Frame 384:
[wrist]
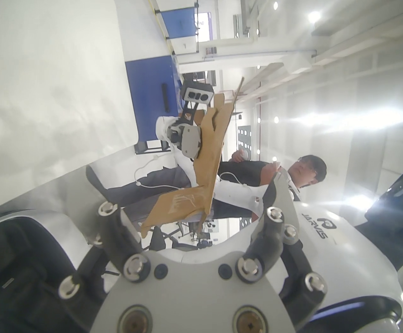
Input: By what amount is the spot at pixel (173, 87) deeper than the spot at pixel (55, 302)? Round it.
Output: 29cm
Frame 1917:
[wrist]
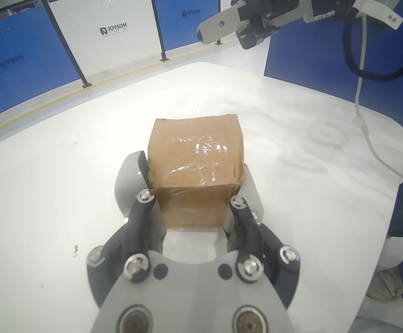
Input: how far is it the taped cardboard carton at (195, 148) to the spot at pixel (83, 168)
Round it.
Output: 22cm
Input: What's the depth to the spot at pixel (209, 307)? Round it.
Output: 5cm
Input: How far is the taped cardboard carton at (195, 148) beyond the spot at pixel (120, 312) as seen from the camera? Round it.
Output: 7cm
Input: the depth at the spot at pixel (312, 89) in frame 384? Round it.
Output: 516cm
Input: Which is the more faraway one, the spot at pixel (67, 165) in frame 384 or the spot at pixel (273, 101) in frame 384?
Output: The spot at pixel (273, 101) in frame 384
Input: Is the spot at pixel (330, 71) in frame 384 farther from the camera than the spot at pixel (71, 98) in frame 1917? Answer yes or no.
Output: Yes
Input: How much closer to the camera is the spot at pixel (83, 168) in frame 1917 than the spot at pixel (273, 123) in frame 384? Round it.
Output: 669cm
